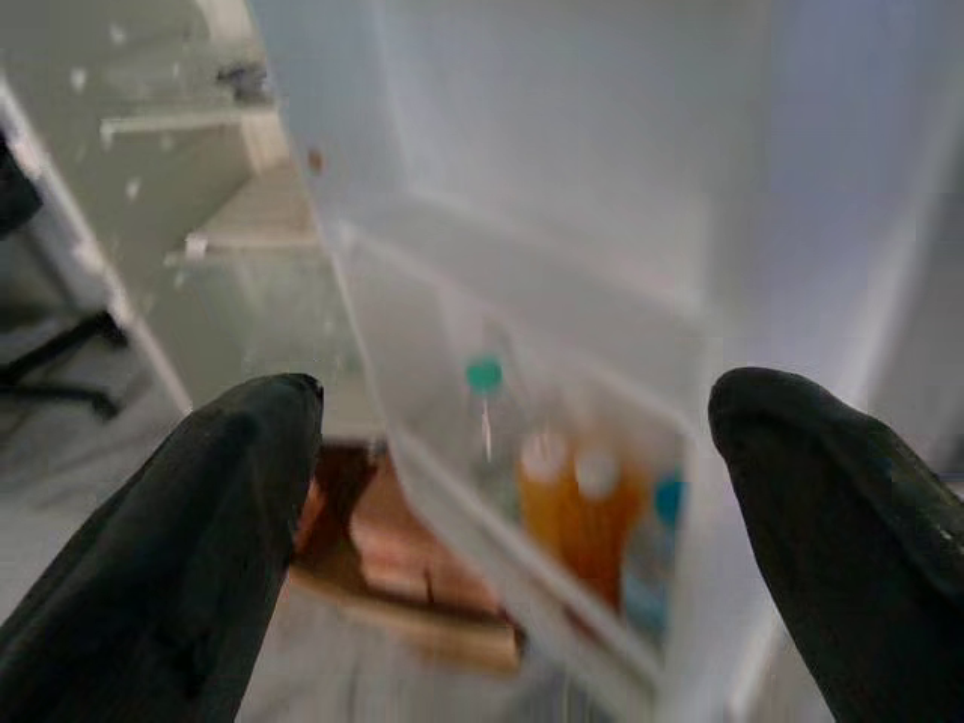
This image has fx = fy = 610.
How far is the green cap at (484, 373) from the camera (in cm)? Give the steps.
Real size ≈ 3.4 cm
Endpoints: (484, 356), (484, 395)
Size in the image = 395 - 356 = 39 px
Distance from the camera = focal length * real size / size in the image = 610 * 3.4 / 39 = 53.2 cm
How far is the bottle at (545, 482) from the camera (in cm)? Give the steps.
Real size ≈ 10.1 cm
Endpoints: (545, 430), (545, 549)
Size in the image = 549 - 430 = 119 px
Distance from the camera = focal length * real size / size in the image = 610 * 10.1 / 119 = 51.8 cm
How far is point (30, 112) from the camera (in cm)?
65.1
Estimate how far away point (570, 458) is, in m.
0.50
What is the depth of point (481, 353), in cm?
55.4
